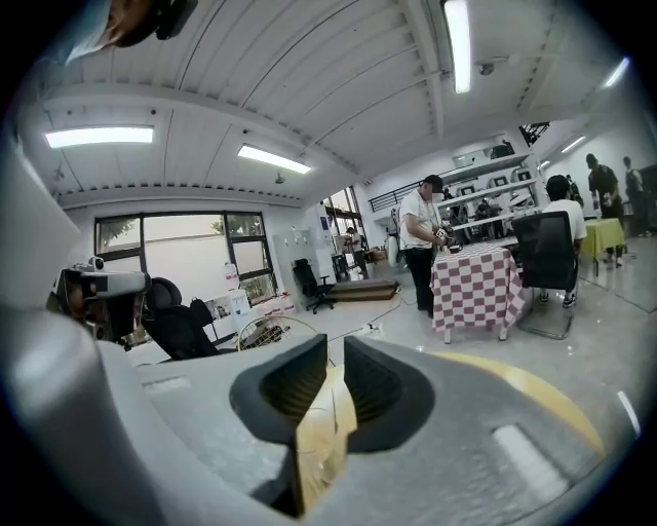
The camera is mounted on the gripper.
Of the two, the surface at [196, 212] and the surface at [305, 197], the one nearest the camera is the surface at [196, 212].
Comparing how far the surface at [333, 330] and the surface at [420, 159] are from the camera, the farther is the surface at [420, 159].
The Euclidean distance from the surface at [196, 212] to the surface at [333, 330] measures 3.7m.
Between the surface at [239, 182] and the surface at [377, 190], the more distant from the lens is the surface at [377, 190].
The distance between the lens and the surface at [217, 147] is 1.7m.
